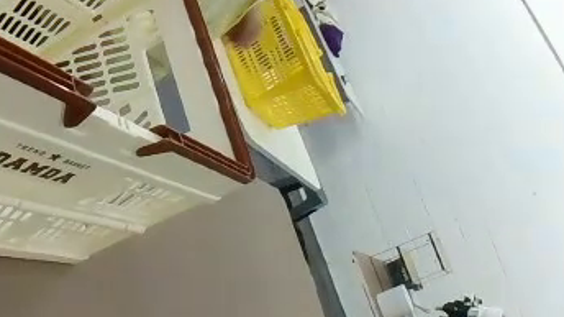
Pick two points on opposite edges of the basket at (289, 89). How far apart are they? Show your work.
Actual size ≈ 22.6 cm
Edge pixels: (238, 81), (318, 46)
Apparent size = √((318 - 238)² + (81 - 46)²) = 87 px
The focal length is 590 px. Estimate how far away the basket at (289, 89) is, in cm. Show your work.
Depth = focal length × actual size / apparent size = 590 × 22.6 / 87 = 153.3 cm
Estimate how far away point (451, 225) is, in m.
4.31
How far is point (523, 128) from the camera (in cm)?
407.2
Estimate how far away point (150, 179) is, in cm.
43.0
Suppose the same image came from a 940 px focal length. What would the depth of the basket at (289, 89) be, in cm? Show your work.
Depth = focal length × actual size / apparent size = 940 × 22.6 / 87 = 244.2 cm
